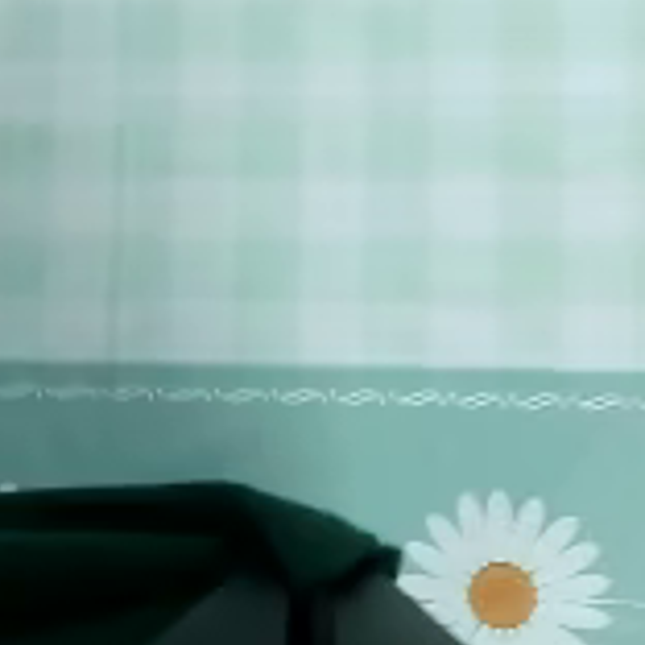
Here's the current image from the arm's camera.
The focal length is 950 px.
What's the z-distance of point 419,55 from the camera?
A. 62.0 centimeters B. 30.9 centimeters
A
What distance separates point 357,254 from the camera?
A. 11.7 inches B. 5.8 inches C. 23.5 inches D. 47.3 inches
C
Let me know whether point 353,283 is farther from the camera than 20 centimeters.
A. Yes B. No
A
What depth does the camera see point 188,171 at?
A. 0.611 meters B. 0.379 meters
A
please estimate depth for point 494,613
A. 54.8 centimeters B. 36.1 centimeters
A
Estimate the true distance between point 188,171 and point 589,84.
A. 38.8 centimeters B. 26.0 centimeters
B
